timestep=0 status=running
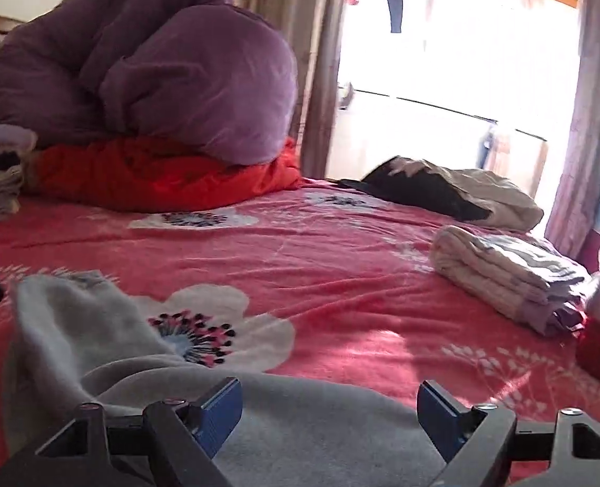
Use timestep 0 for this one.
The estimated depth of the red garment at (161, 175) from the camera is 740 mm.
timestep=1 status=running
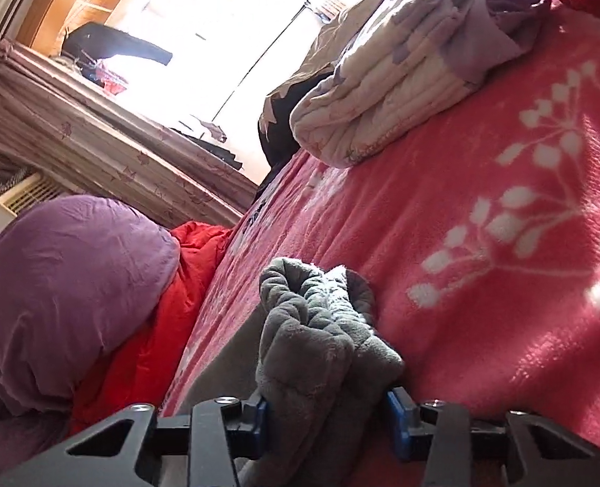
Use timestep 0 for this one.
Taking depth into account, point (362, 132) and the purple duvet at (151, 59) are 2951 mm apart.
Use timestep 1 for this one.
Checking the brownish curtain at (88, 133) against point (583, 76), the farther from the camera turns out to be the brownish curtain at (88, 133).
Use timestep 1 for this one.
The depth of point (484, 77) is 219 mm.
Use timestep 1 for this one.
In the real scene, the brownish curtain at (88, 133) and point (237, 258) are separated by 1804 mm, point to point.
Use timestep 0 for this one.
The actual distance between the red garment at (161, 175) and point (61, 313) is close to 511 mm.
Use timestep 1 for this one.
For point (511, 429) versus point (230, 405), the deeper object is point (230, 405).
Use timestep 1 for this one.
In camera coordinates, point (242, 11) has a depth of 2872 mm.
